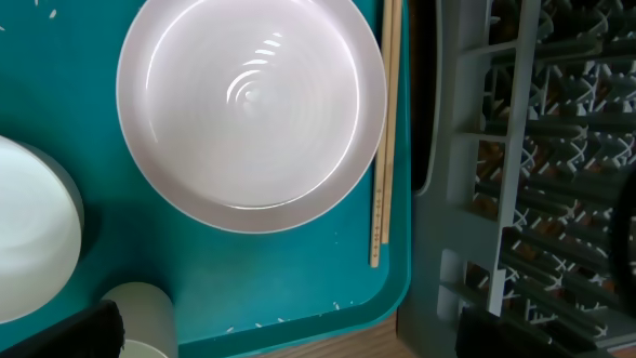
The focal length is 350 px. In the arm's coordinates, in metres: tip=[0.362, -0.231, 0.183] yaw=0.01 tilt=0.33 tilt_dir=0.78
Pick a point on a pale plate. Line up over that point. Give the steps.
Pale plate: at (252, 80)
Spot straight below the gripper: (232, 186)
Error right in the image ≈ 0.016 m
Error up in the image ≈ 0.078 m
Image right, in the arm's axes = (cos(yaw), sin(yaw)) = (cos(0.01), sin(0.01)) = (1.000, 0.010)
Image up, in the arm's axes = (-sin(yaw), cos(yaw)) = (-0.010, 1.000)
Move = error right × image right + error up × image up = 0.016 × (1.000, 0.010) + 0.078 × (-0.010, 1.000) = (0.015, 0.078) m
Goal = tip + move = (0.362, -0.231) + (0.015, 0.078) = (0.377, -0.153) m
Length of the move = √(0.015² + 0.078²) = 0.079 m
Lined up already (within 0.02 m)? 0.079 ≥ 0.02, so no
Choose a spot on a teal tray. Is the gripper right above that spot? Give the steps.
Teal tray: at (31, 74)
Spot straight below the gripper: (232, 186)
Error right in the image ≈ -0.126 m
Error up in the image ≈ 0.079 m
Image right, in the arm's axes = (cos(yaw), sin(yaw)) = (cos(0.01), sin(0.01)) = (1.000, 0.010)
Image up, in the arm's axes = (-sin(yaw), cos(yaw)) = (-0.010, 1.000)
Move = error right × image right + error up × image up = -0.126 × (1.000, 0.010) + 0.079 × (-0.010, 1.000) = (-0.127, 0.078) m
Goal = tip + move = (0.362, -0.231) + (-0.127, 0.078) = (0.235, -0.153) m
Length of the move = √((-0.127)² + 0.078²) = 0.149 m
Lined up (within 0.02 m)? 0.149 ≥ 0.02, so no
